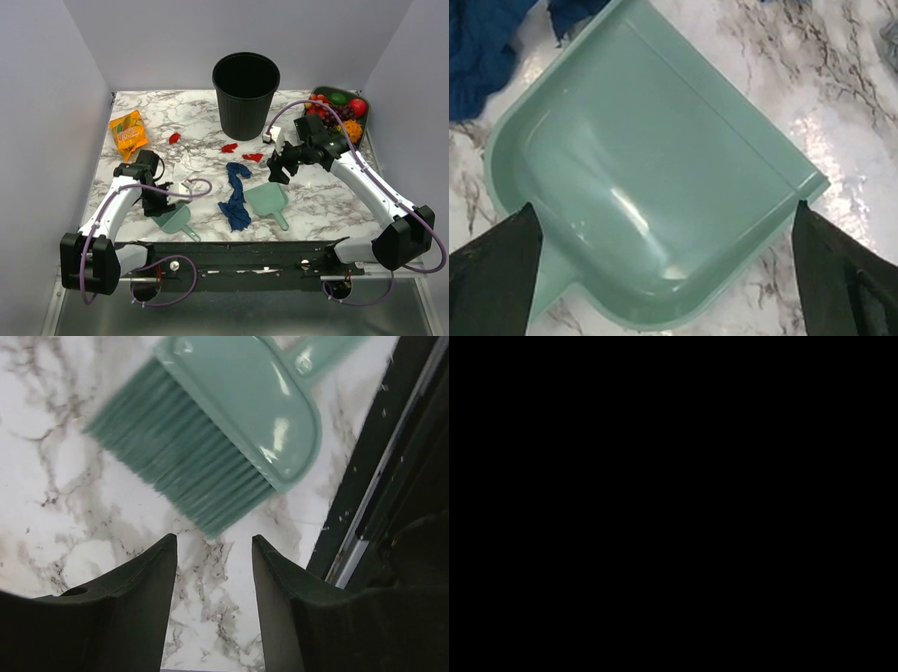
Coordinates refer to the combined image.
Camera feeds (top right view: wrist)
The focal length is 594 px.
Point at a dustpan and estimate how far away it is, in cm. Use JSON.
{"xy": [639, 181], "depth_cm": 31.3}
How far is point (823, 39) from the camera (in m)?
0.302
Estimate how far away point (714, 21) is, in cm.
30.4
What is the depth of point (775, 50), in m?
0.304
